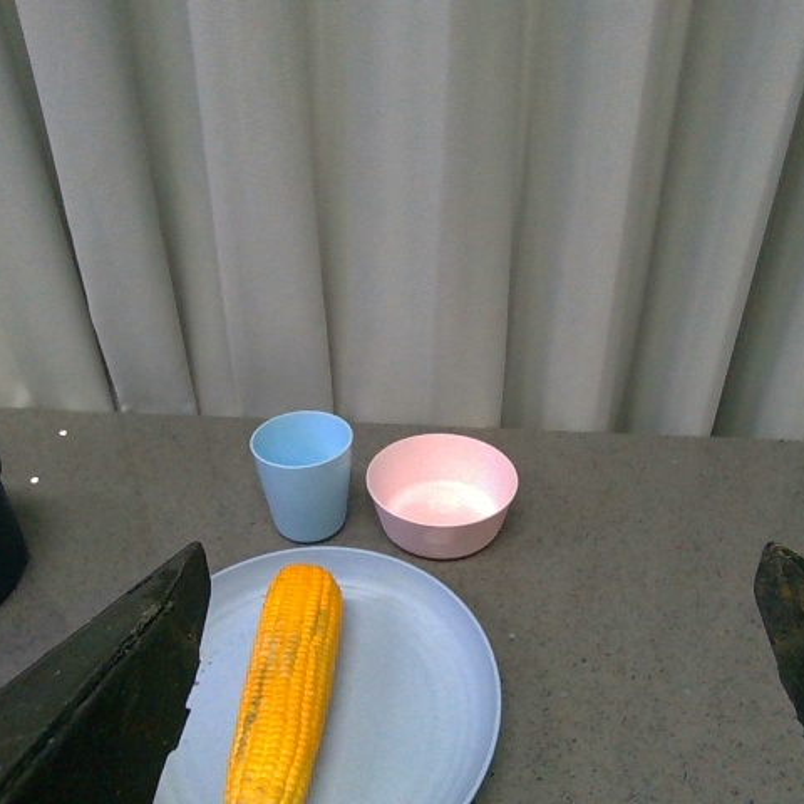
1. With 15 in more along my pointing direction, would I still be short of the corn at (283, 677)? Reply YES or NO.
NO.
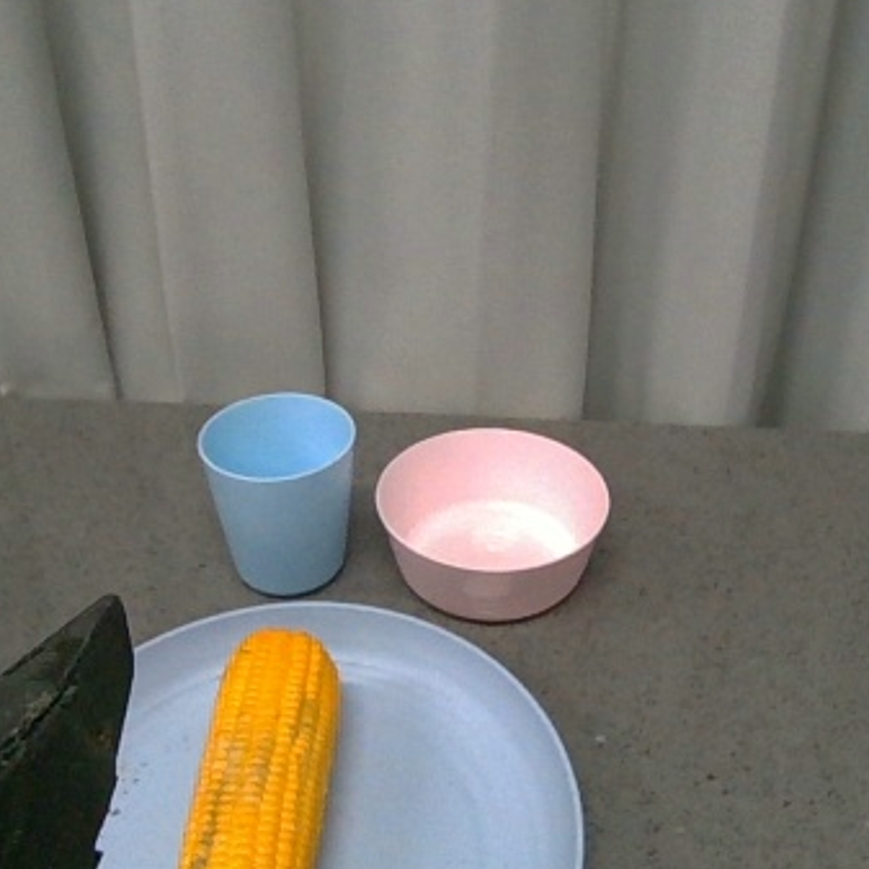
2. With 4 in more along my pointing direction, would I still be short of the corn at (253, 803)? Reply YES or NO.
YES.
